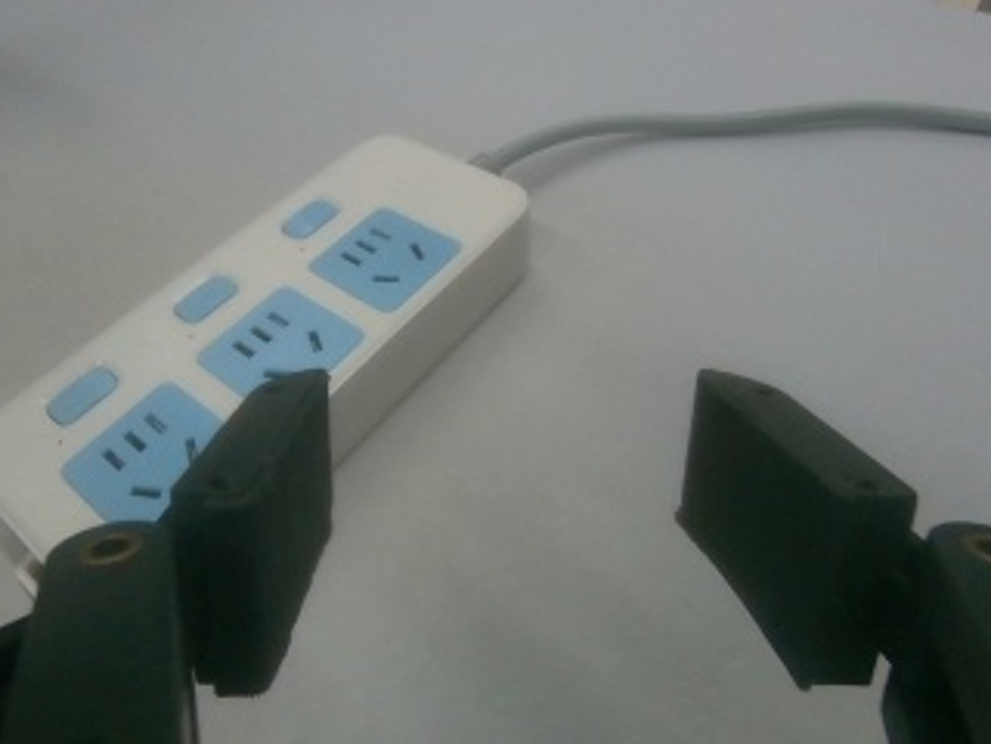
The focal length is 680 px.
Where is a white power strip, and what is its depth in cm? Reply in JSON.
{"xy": [354, 283], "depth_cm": 19.4}
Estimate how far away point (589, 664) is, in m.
0.15
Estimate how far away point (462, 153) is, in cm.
27.8
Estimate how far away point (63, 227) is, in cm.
26.8
